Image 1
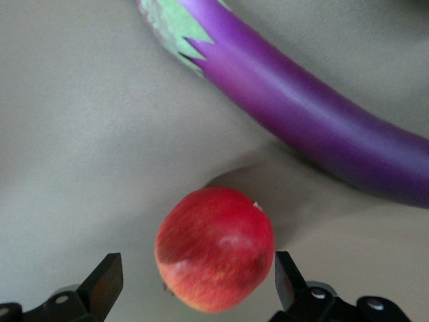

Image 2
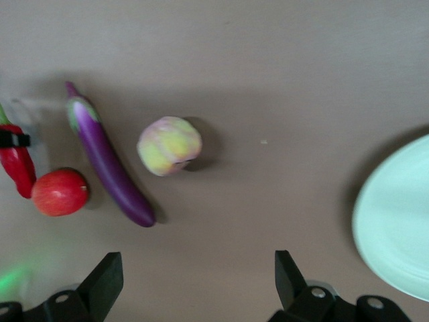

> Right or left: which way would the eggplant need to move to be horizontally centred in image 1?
left
